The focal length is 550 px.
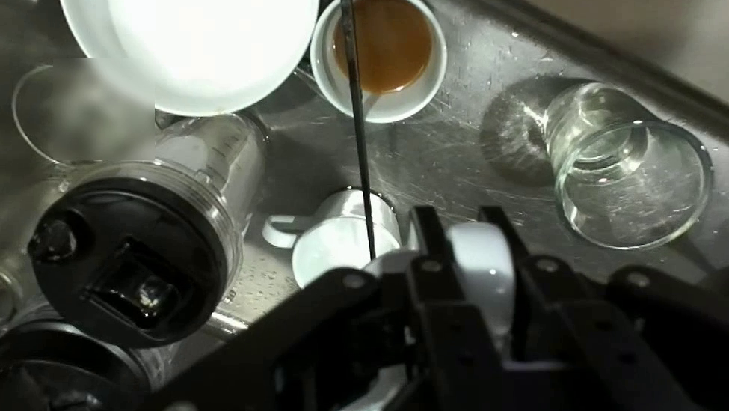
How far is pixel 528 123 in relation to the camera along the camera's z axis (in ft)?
1.46

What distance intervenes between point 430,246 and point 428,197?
346 mm

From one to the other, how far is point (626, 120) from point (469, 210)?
185 millimetres

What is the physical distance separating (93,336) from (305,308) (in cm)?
23.5

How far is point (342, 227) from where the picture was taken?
0.43 m

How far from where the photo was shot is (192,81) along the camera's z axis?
368 mm

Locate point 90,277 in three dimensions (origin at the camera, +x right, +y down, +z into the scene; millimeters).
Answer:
(-137, 36, 275)

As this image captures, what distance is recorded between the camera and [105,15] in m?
0.35

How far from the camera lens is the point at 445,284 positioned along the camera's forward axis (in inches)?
4.74

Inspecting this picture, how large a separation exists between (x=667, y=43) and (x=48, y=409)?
37.6 centimetres

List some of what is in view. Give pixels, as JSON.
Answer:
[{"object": "clear glass", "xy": [635, 185]}]

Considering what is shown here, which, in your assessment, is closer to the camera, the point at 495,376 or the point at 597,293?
the point at 495,376

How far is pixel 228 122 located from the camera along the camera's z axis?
406 mm

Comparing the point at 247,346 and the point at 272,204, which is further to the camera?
the point at 272,204

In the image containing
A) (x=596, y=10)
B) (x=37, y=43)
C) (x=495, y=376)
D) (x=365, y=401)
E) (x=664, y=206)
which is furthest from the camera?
(x=37, y=43)

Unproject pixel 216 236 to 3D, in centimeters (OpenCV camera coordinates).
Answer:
(-7.6, 1.6, 28.2)

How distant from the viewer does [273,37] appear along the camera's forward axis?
35.4 cm

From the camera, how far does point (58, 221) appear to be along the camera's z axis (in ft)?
0.84
